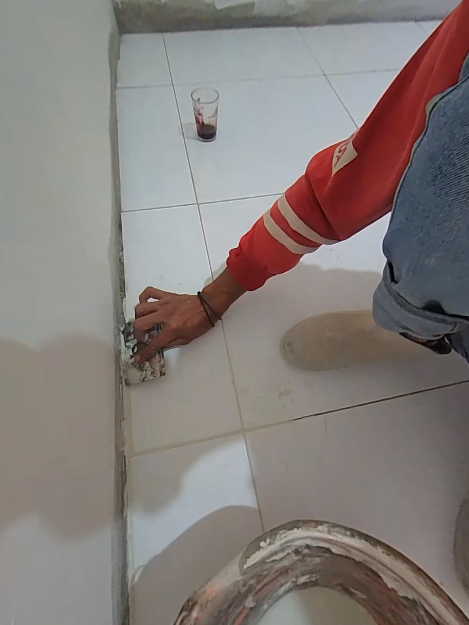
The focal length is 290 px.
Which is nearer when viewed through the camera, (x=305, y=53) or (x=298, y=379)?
(x=298, y=379)

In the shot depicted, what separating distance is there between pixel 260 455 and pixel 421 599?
9.50 inches

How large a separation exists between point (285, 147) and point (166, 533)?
133.0cm

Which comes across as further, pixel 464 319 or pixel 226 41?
pixel 226 41

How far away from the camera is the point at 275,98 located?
101.4cm

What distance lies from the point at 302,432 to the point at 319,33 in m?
1.40

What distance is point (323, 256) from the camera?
0.63 metres

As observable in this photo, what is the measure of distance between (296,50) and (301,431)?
1.38 meters

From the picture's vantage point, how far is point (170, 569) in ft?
1.58

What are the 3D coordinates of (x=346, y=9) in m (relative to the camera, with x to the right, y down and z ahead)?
(0.432, -1.161, 1.064)

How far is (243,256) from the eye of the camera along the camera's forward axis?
0.46 metres

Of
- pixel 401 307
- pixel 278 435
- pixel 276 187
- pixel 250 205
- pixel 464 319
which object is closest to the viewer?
pixel 464 319

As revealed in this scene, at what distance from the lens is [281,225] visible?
0.41 m

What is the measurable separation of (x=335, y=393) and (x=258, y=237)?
11.68 inches

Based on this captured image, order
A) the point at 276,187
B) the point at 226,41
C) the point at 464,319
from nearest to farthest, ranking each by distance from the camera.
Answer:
1. the point at 464,319
2. the point at 226,41
3. the point at 276,187

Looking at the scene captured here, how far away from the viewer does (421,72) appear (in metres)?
0.25

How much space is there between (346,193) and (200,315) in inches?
11.35

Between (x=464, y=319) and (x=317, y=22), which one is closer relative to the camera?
(x=464, y=319)

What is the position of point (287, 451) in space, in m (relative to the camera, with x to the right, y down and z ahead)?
(0.085, 0.222, 0.467)

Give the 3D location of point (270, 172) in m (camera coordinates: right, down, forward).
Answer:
(0.167, -0.635, 1.290)

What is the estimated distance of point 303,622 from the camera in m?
0.37

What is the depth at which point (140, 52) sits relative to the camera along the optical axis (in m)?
1.02

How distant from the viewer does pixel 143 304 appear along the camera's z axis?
480 millimetres
